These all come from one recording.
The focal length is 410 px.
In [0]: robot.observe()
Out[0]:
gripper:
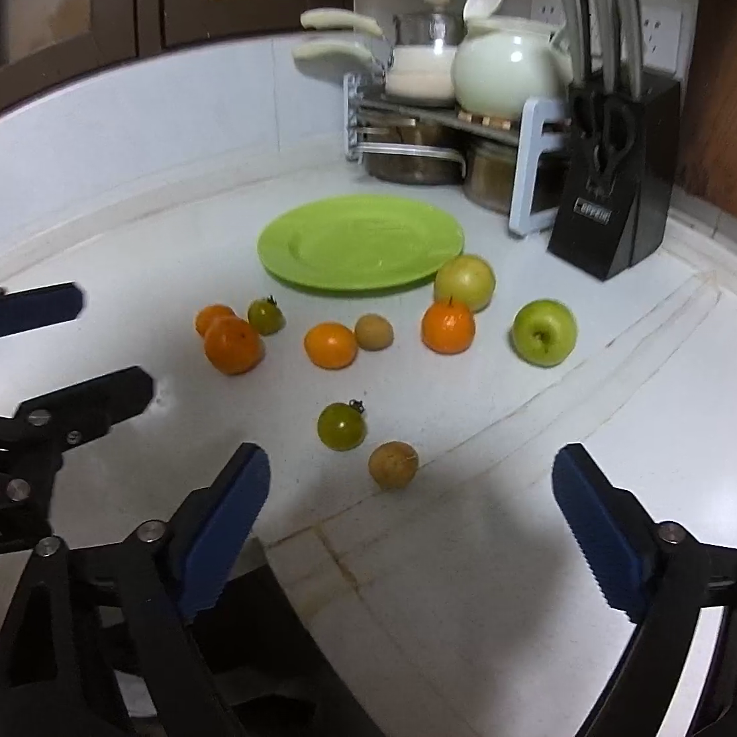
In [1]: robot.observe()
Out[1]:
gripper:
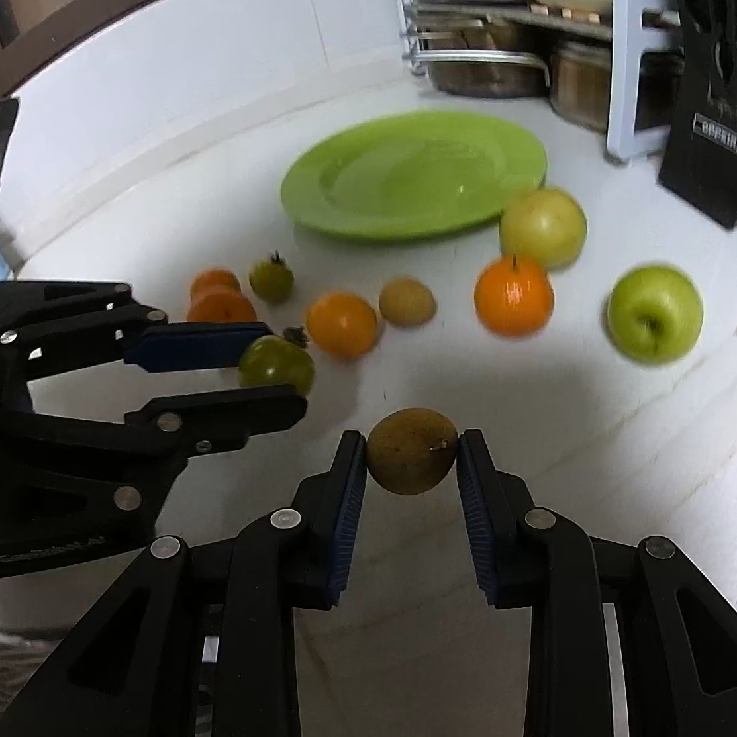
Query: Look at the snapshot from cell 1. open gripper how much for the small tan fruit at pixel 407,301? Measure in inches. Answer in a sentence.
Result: A gripper closing on the small tan fruit at pixel 407,301 needs an opening of about 1.2in.
